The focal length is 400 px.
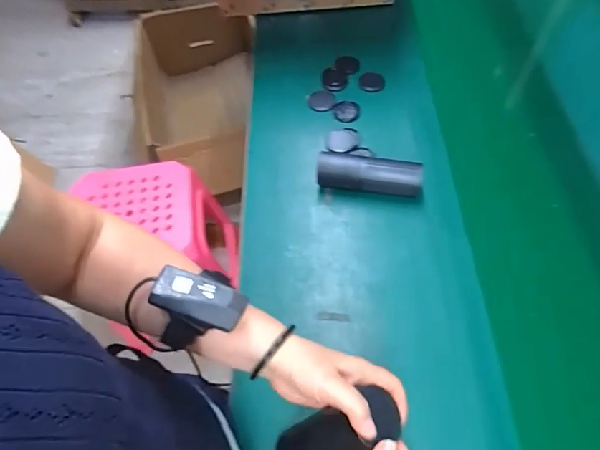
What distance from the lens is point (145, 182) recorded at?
3.403ft

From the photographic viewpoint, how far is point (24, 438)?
155 mm

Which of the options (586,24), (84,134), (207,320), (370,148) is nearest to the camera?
(207,320)

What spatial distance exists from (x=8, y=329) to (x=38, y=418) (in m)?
0.037

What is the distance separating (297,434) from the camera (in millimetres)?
420

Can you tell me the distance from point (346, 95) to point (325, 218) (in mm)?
276

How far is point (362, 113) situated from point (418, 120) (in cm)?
10.4

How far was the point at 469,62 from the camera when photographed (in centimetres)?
104.2

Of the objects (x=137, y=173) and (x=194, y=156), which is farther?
(x=194, y=156)

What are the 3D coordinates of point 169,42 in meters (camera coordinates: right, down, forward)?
(-0.526, -0.747, 1.702)

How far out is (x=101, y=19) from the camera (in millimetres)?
2155

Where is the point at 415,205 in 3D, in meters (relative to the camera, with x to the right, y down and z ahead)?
(0.191, -0.033, 0.645)

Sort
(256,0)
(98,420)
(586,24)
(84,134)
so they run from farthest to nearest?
(84,134) > (586,24) > (256,0) > (98,420)

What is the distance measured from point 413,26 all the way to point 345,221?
604 millimetres

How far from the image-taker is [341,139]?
0.701 metres

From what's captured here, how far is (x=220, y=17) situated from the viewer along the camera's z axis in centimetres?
153.6

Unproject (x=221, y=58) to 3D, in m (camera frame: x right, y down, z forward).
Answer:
(-0.316, -0.683, 1.684)

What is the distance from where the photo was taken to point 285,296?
1.896 feet

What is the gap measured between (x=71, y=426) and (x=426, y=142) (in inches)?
25.59

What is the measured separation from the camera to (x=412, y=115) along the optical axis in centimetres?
71.2

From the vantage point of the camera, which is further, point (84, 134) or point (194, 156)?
point (84, 134)

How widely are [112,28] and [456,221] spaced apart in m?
2.125

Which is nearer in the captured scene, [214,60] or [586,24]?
[586,24]
